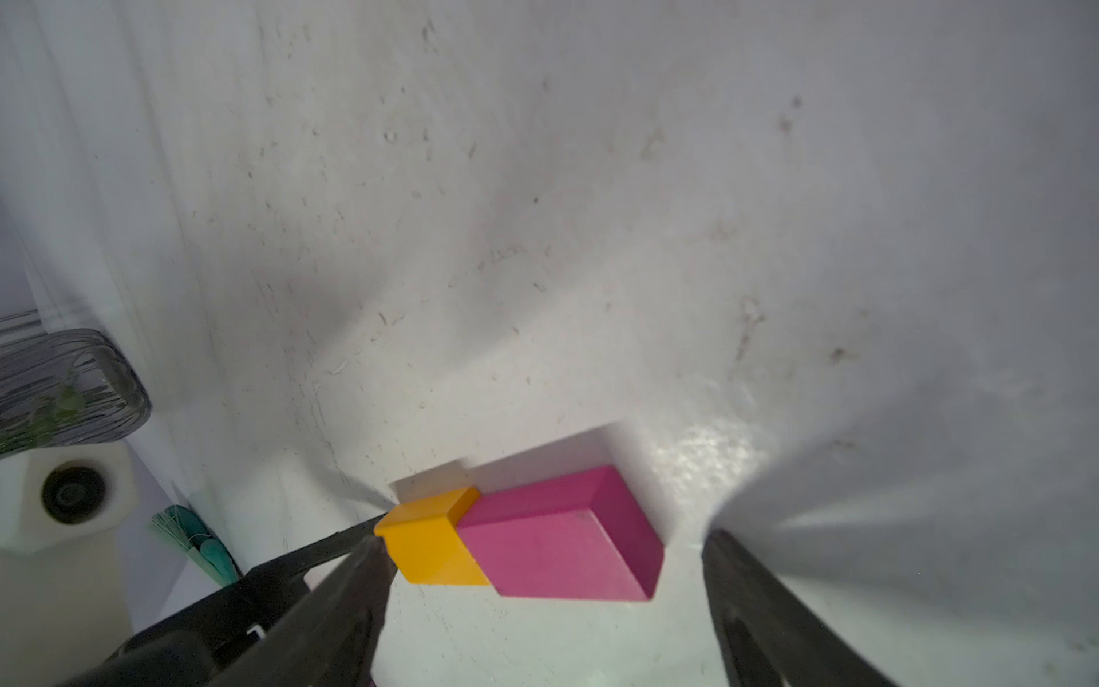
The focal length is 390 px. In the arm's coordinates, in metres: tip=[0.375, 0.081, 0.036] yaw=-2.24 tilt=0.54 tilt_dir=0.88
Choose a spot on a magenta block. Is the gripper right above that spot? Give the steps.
Magenta block: at (558, 537)
Going straight down, the gripper lands at: (559, 532)
Offset right in the picture ≈ -0.001 m
Offset up in the picture ≈ -0.002 m
Picture right, in the arm's axes = (cos(yaw), sin(yaw)) = (cos(-2.24), sin(-2.24)) = (-0.620, -0.784)
Picture up, in the arm's axes = (-sin(yaw), cos(yaw)) = (0.784, -0.620)
Move = offset right * picture right + offset up * picture up = -0.001 * (-0.620, -0.784) + (-0.002) * (0.784, -0.620) = (-0.001, 0.002) m
Target = tip + move = (0.375, 0.081) + (-0.001, 0.002) = (0.374, 0.083) m
Distance to move = sqrt((-0.001)^2 + 0.002^2) = 0.002 m
Lined up (within 0.02 m)? 0.002 < 0.02, so yes
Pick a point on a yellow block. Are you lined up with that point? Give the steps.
Yellow block: at (433, 559)
Going straight down, the gripper lands at: (559, 532)
Offset right in the picture ≈ -0.052 m
Offset up in the picture ≈ -0.047 m
Picture right, in the arm's axes = (cos(yaw), sin(yaw)) = (cos(-2.24), sin(-2.24)) = (-0.620, -0.784)
Picture up, in the arm's axes = (-sin(yaw), cos(yaw)) = (0.784, -0.620)
Move = offset right * picture right + offset up * picture up = -0.052 * (-0.620, -0.784) + (-0.047) * (0.784, -0.620) = (-0.005, 0.070) m
Target = tip + move = (0.375, 0.081) + (-0.005, 0.070) = (0.370, 0.151) m
Distance to move = sqrt((-0.005)^2 + 0.070^2) = 0.070 m
Lined up (within 0.02 m)? 0.070 >= 0.02, so no
